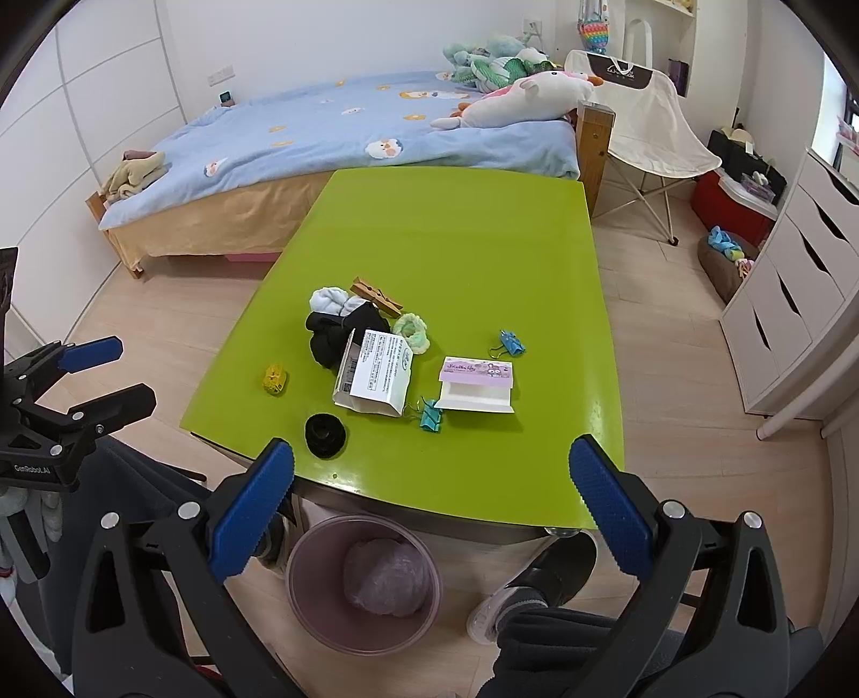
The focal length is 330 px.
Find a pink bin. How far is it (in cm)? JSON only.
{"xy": [365, 582], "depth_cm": 47.5}
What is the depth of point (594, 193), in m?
0.551
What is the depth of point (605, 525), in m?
0.077
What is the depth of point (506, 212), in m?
0.469
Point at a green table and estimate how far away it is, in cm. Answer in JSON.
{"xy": [457, 237], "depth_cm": 43.7}
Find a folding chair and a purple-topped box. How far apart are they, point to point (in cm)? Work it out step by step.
Folding chair: at (645, 108), depth: about 88.0 cm
Purple-topped box: at (477, 378), depth: about 28.6 cm
Difference in the image plane: about 134.3 cm
Depth difference = 88.0 - 28.6 = 59.4 cm
Total distance = sqrt(difference in the image plane^2 + depth difference^2) = sqrt(134.3^2 + 59.4^2) = 146.8 cm
